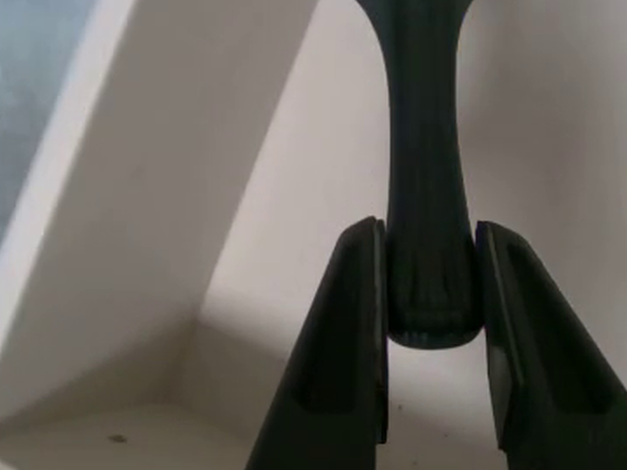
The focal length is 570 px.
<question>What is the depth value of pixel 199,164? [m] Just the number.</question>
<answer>0.322</answer>
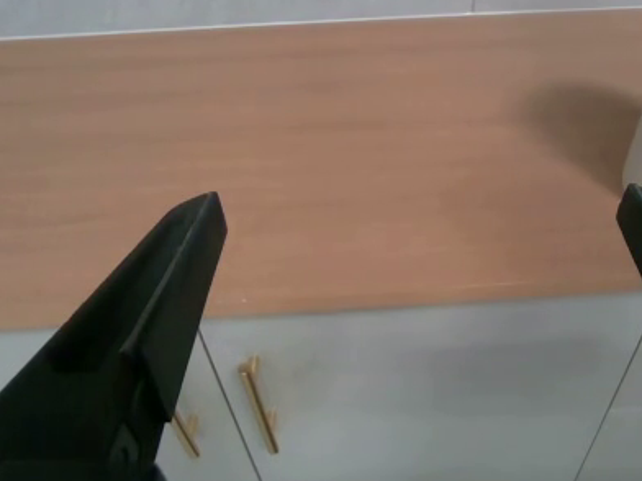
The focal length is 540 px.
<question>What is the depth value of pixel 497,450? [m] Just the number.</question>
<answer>0.611</answer>
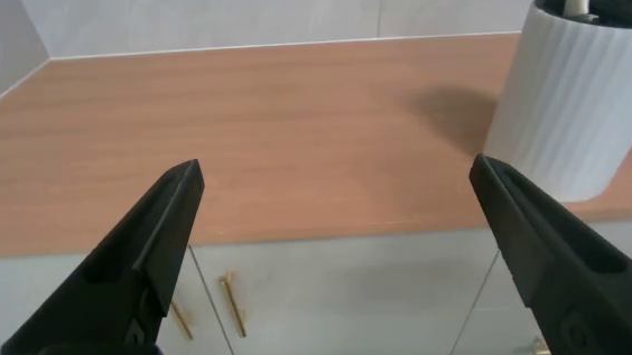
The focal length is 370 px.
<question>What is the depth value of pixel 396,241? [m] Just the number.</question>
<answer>0.426</answer>
